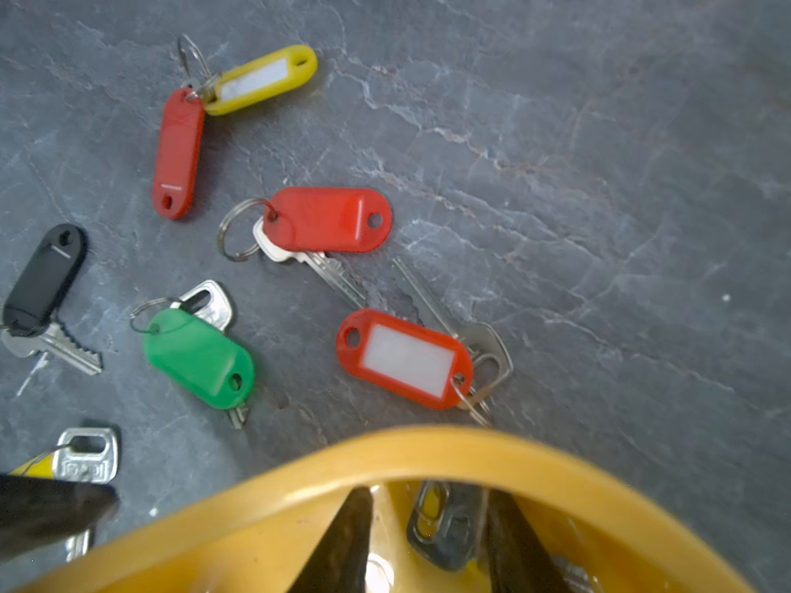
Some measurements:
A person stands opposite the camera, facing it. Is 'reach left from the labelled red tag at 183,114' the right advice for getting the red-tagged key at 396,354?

yes

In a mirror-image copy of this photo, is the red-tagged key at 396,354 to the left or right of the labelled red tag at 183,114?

left

